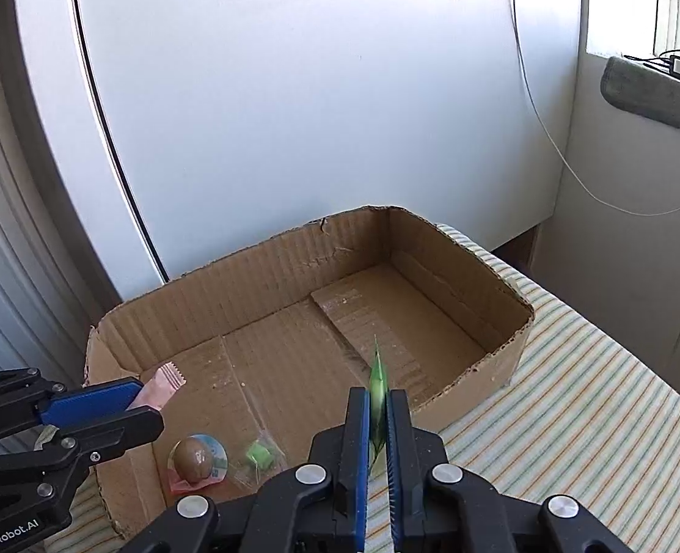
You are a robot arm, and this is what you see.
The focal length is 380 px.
Distance of pixel (203, 415) relative to pixel (225, 397) in centimeters? Answer in JSON.

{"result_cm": 2.0}

Would you say the striped cloth @ (613, 420) or pixel (431, 195) is farther from the camera? Answer in JSON.

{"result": "pixel (431, 195)"}

What distance separates the small green candy @ (259, 457) from the camera in centimeters? Answer in JSON.

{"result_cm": 19.3}

Point to a white wall panel. Answer in JSON.

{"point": [308, 102]}

How far is pixel (447, 302) to pixel (113, 63) in centimeters? Answer in JSON.

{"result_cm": 29.8}

Along the viewing direction, how far away is the brown egg-shaped sweet in centimeters? Answer in JSON.

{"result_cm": 18.9}

